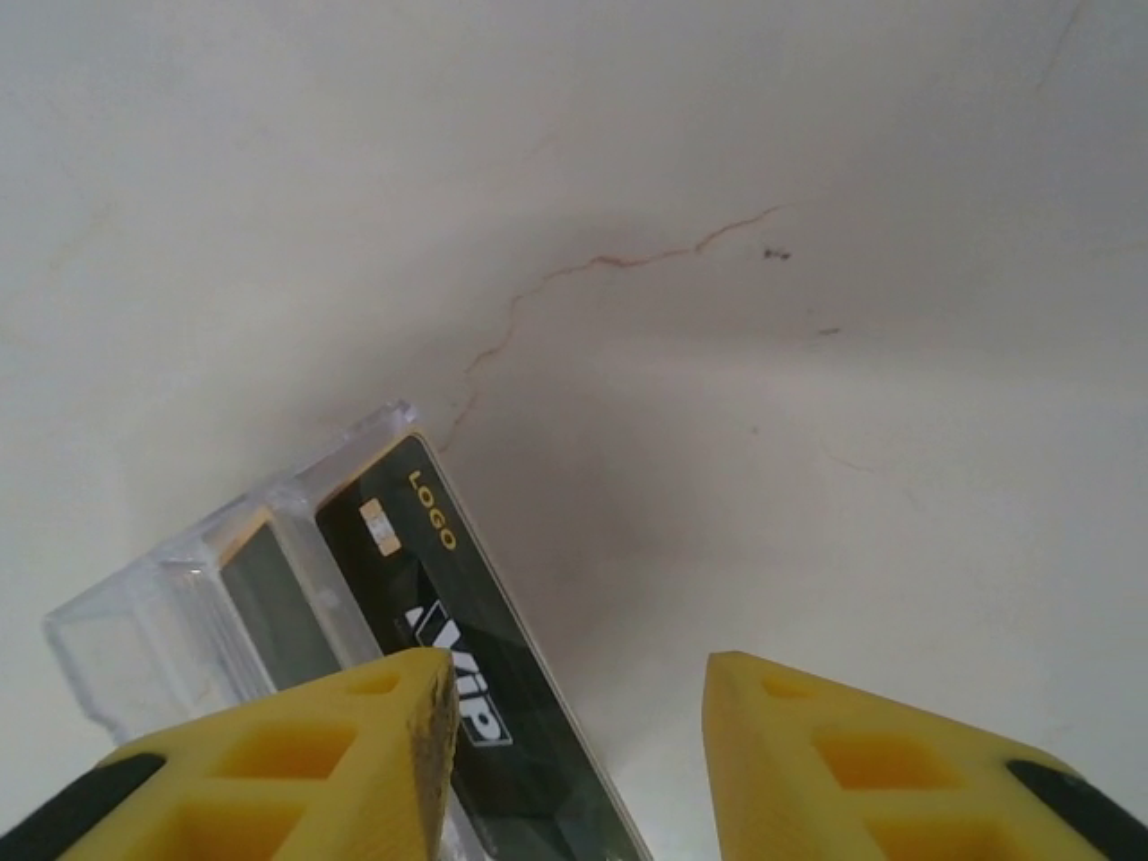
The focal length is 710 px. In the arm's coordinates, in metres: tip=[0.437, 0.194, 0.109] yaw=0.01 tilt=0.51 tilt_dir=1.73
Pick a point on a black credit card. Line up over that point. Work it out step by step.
Black credit card: pixel (535, 799)
Going straight down, the gripper lands at: (607, 571)
Error right in the picture ≈ -0.010 m
Error up in the picture ≈ -0.031 m
Picture right, in the arm's axes = (cos(yaw), sin(yaw)) = (cos(0.01), sin(0.01)) = (1.000, 0.010)
Picture up, in the arm's axes = (-sin(yaw), cos(yaw)) = (-0.010, 1.000)
Move = error right · picture right + error up · picture up = -0.010 · (1.000, 0.010) + (-0.031) · (-0.010, 1.000) = (-0.010, -0.031) m
New position = tip + move = (0.437, 0.194) + (-0.010, -0.031) = (0.427, 0.163) m
Length of the move = √((-0.010)² + (-0.031)²) = 0.033 m
Lined up already (within 0.02 m)? 0.033 ≥ 0.02, so no
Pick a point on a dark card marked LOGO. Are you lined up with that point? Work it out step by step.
Dark card marked LOGO: pixel (433, 626)
Going straight down, the gripper lands at: (607, 571)
Error right in the picture ≈ -0.029 m
Error up in the picture ≈ -0.001 m
Picture right, in the arm's axes = (cos(yaw), sin(yaw)) = (cos(0.01), sin(0.01)) = (1.000, 0.010)
Picture up, in the arm's axes = (-sin(yaw), cos(yaw)) = (-0.010, 1.000)
Move = error right · picture right + error up · picture up = -0.029 · (1.000, 0.010) + (-0.001) · (-0.010, 1.000) = (-0.029, -0.001) m
New position = tip + move = (0.437, 0.194) + (-0.029, -0.001) = (0.408, 0.193) m
Length of the move = √((-0.029)² + (-0.001)²) = 0.029 m
Lined up (within 0.02 m)? 0.029 ≥ 0.02, so no
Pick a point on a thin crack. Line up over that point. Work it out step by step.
Thin crack: pixel (607, 260)
Going straight down, the gripper lands at: (607, 571)
Error right in the picture ≈ 0.000 m
Error up in the picture ≈ 0.081 m
Picture right, in the arm's axes = (cos(yaw), sin(yaw)) = (cos(0.01), sin(0.01)) = (1.000, 0.010)
Picture up, in the arm's axes = (-sin(yaw), cos(yaw)) = (-0.010, 1.000)
Move = error right · picture right + error up · picture up = 0.000 · (1.000, 0.010) + 0.081 · (-0.010, 1.000) = (-0.001, 0.081) m
New position = tip + move = (0.437, 0.194) + (-0.001, 0.081) = (0.436, 0.275) m
Length of the move = √((-0.001)² + 0.081²) = 0.081 m
Lined up already (within 0.02 m)? 0.081 ≥ 0.02, so no
